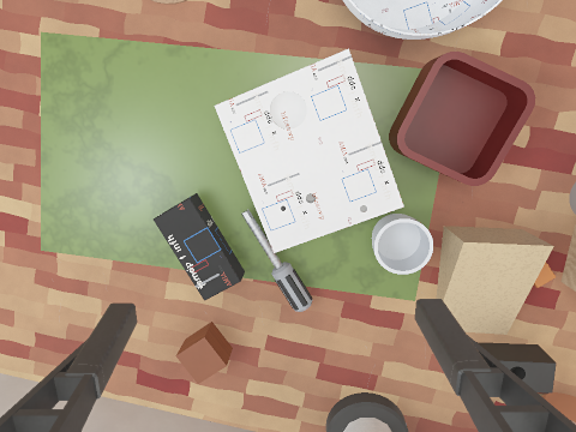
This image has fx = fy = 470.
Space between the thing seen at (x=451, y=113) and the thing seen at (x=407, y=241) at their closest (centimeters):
4.9 cm
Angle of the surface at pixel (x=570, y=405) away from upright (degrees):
0 degrees
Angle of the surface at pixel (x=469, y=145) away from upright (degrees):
90 degrees
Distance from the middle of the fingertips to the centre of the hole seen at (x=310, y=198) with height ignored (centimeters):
1.9 cm
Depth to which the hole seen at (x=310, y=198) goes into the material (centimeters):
1.2 cm
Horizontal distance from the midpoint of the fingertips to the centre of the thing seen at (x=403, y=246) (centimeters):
12.0 cm
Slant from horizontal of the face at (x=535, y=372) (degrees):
0 degrees
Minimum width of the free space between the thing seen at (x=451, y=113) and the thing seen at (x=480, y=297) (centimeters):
4.8 cm
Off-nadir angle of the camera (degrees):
12 degrees
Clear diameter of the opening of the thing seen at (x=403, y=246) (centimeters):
4.8 cm
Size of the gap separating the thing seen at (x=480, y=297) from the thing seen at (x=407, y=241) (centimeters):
1.9 cm
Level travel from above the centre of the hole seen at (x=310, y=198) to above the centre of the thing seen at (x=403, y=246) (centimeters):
10.2 cm
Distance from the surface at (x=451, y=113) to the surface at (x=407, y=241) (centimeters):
13.2 cm
